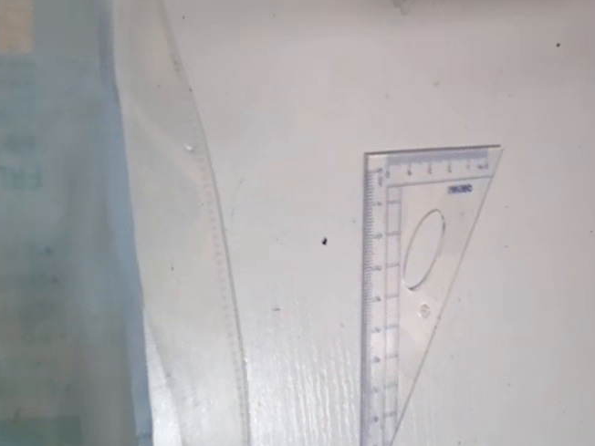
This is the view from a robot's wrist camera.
<question>which one is more distant pixel (x=474, y=357) or pixel (x=419, y=9)</question>
<answer>pixel (x=474, y=357)</answer>
<question>checking depth order, pixel (x=329, y=98) or pixel (x=515, y=261) nearer the camera?</question>
<answer>pixel (x=329, y=98)</answer>
<question>how far is it pixel (x=329, y=98) to pixel (x=419, y=9)
(Unit: millimeters) Leave out the unit.</question>
<answer>46</answer>
<question>Pixel (x=355, y=252) — depth (millimeters)? Leave out the unit.</question>
<answer>201</answer>
<question>Quick check: how far is pixel (x=296, y=80) from pixel (x=199, y=53) (millimeters)? Leave out the unit.</question>
<answer>32</answer>
<question>Checking: how far is pixel (x=515, y=261) from pixel (x=355, y=252) (millimeters)? Leave out the unit.</question>
<answer>84</answer>
